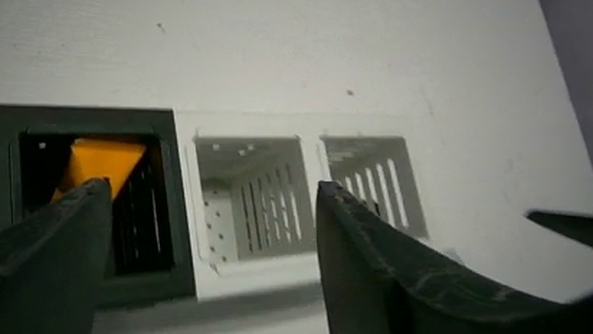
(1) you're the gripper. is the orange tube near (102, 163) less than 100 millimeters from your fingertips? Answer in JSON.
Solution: {"estimate": false}
